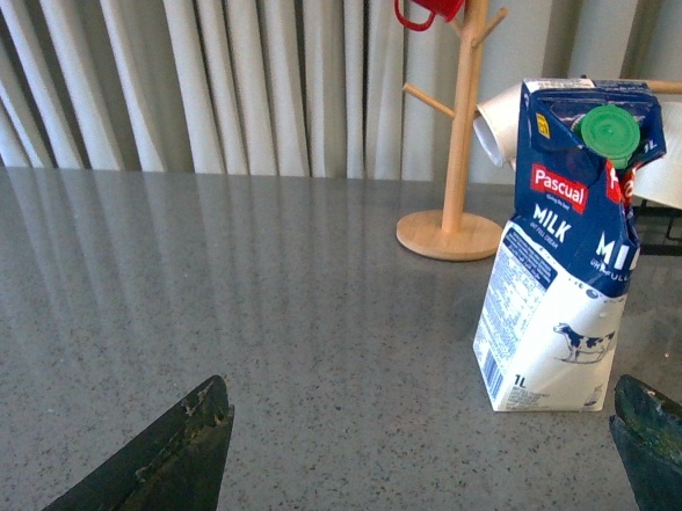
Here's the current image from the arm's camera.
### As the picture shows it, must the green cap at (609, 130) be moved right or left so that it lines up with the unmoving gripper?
left

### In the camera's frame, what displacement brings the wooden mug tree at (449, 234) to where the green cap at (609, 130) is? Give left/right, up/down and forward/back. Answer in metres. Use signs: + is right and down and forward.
[0.027, -0.018, -0.306]

